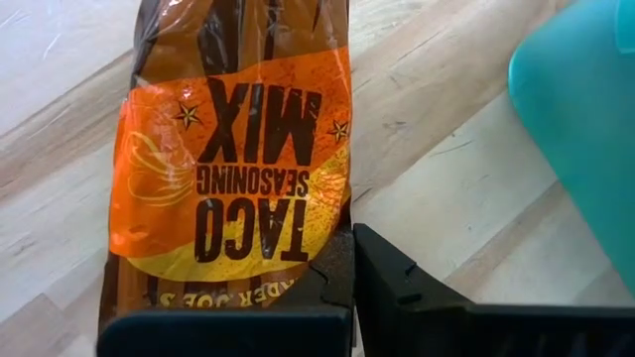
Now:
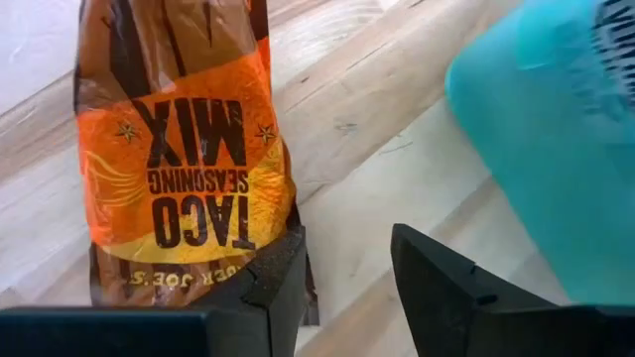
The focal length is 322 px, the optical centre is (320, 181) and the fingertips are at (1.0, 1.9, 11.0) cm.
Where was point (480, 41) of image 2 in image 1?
[554, 23]
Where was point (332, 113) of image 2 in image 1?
[380, 110]
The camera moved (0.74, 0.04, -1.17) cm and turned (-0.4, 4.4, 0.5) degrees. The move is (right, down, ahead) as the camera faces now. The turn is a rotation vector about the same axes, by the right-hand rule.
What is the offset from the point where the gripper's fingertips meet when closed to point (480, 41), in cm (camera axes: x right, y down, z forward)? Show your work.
Same point in image 1: (554, 23)
Lens distortion: small
Without the rotation = (554, 23) rotated by (0.4, -4.4, -0.5) degrees = (518, 26)
Shift in x = 518 - 480 = 38 px
Pixels from centre = 518 - 320 = 198 px
Depth = (focal length * move right - pixels from centre * move ahead) / shift = (322 * 0.74 - 198 * (-1.17)) / 38 = (238.28 - (-231.66)) / 38 = 469.94 / 38 = 12.4 cm
Right of the camera = (x - centre x) * depth / focal length = (480 - 320) * 12.4 / 322 = 6.2 cm
Down from the camera = (y - centre y) * depth / focal length = (41 - 181) * 12.4 / 322 = -5.4 cm
From the fingertips = (right, down, depth) - fingertips = (6.2, -5.4, 12.4) - (1.0, 1.9, 11.0) = (5.2, -7.3, 1.4) cm
Would the fingertips close on that exact spot? no
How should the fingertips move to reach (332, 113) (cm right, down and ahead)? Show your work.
Same point in image 1: (380, 110)
Lens distortion: small
Without the rotation = (380, 110) rotated by (0.4, -4.4, -0.5) degrees = (354, 108)
Shift in x = 354 - 332 = 22 px
Pixels from centre = 354 - 320 = 34 px
Depth = (focal length * move right - pixels from centre * move ahead) / shift = (322 * 0.74 - 34 * (-1.17)) / 22 = (238.28 - (-39.78)) / 22 = 278.06 / 22 = 12.6 cm
Right of the camera = (x - centre x) * depth / focal length = (332 - 320) * 12.6 / 322 = 0.5 cm
Down from the camera = (y - centre y) * depth / focal length = (113 - 181) * 12.6 / 322 = -2.7 cm
From the fingertips = (right, down, depth) - fingertips = (0.5, -2.7, 12.6) - (1.0, 1.9, 11.0) = (-0.5, -4.6, 1.6) cm
Would the fingertips close on that exact spot? no
